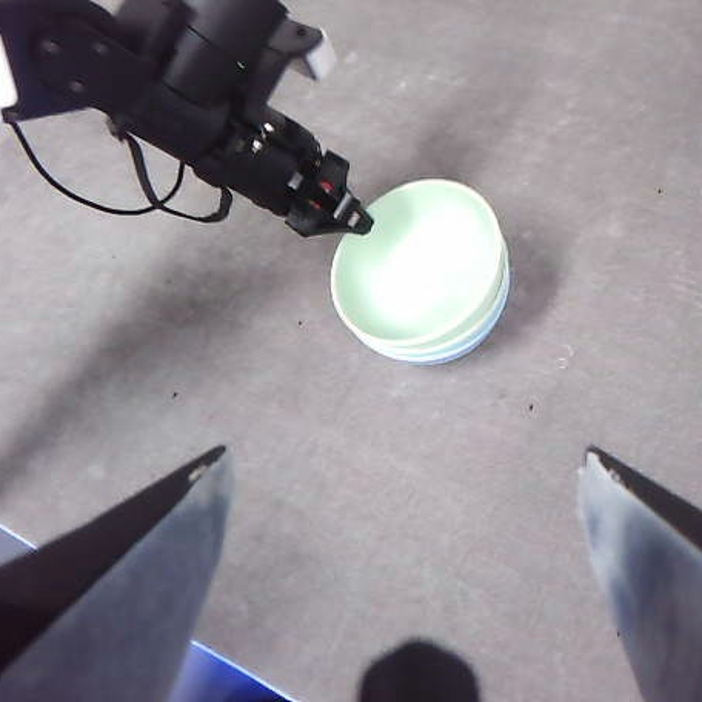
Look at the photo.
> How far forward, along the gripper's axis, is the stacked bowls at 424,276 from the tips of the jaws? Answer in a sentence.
Along the gripper's pointing direction, the stacked bowls at 424,276 lies ahead of the fingertips by 428 mm.
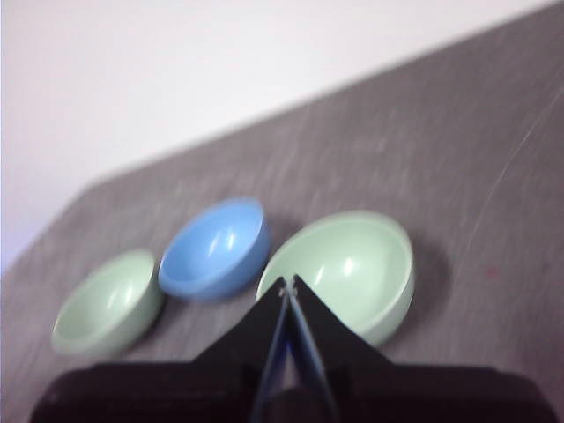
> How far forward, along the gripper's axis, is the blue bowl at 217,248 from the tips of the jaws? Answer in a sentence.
Along the gripper's pointing direction, the blue bowl at 217,248 lies ahead of the fingertips by 342 mm.
